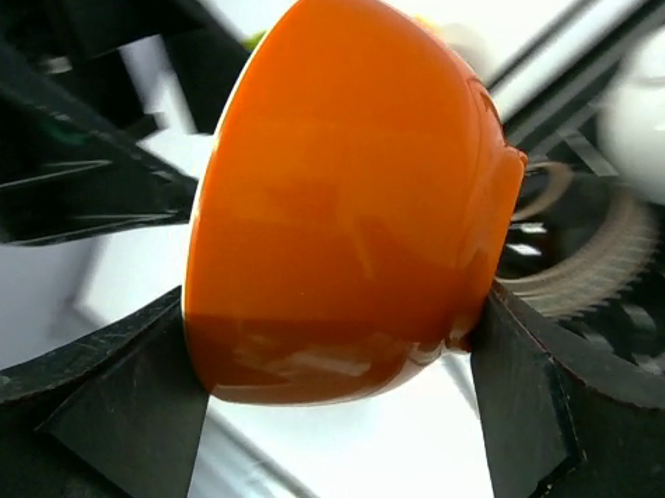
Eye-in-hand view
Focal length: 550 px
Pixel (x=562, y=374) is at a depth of 0.078 metres.
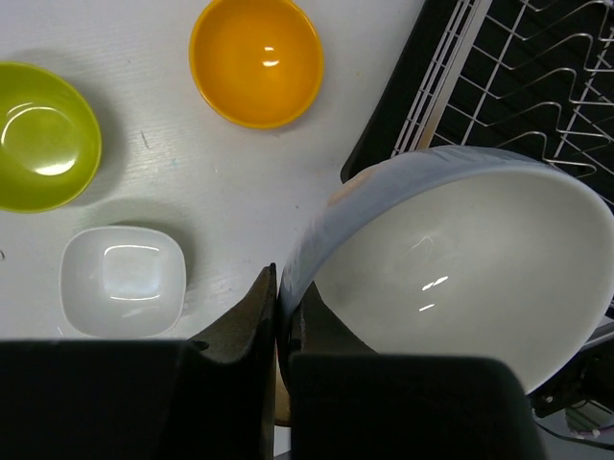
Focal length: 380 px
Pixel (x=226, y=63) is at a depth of 0.334 metres.
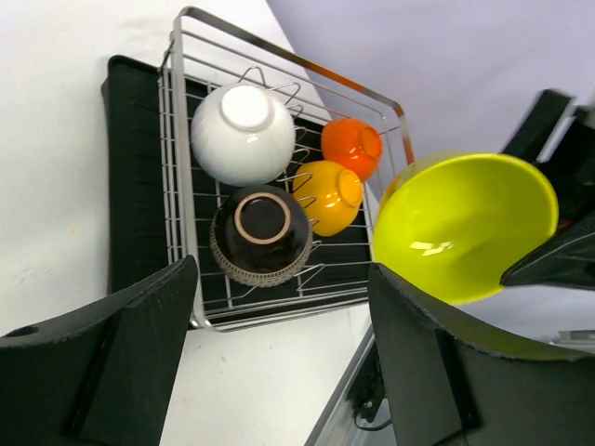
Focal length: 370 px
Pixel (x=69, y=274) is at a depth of 0.350 metres.
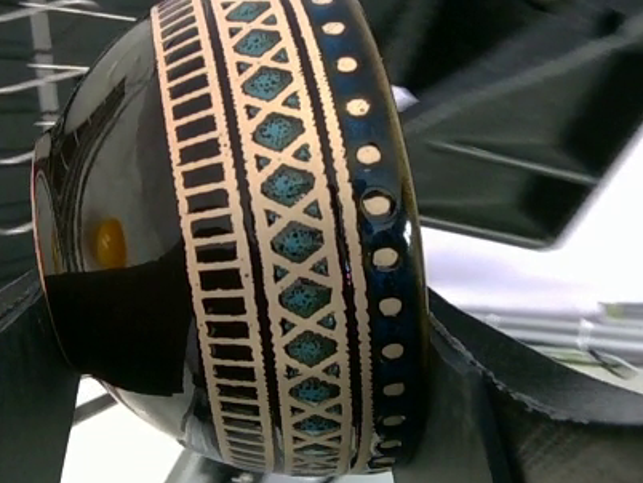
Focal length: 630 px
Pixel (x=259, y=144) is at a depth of 0.090 metres.
